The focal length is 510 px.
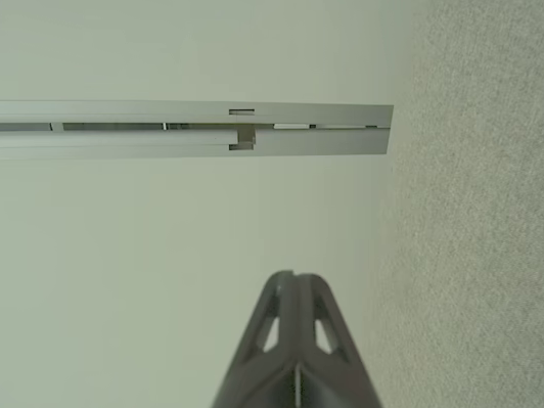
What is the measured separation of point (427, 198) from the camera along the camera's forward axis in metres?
0.32

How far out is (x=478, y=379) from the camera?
0.816 ft

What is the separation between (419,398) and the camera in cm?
33.0

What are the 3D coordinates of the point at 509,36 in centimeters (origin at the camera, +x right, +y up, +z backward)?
(10.5, 7.4, -22.8)

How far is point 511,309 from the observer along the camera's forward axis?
219 mm

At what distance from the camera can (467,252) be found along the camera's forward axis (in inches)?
10.36

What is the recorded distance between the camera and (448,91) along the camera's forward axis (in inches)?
11.67

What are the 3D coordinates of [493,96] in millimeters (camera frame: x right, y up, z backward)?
(104, 50, -240)

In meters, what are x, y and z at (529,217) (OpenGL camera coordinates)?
(0.107, -0.006, -0.208)

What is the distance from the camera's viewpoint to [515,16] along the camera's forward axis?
0.734 ft

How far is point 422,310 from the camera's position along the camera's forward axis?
329mm

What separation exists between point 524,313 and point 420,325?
12.9 centimetres

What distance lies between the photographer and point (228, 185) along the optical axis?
644 mm
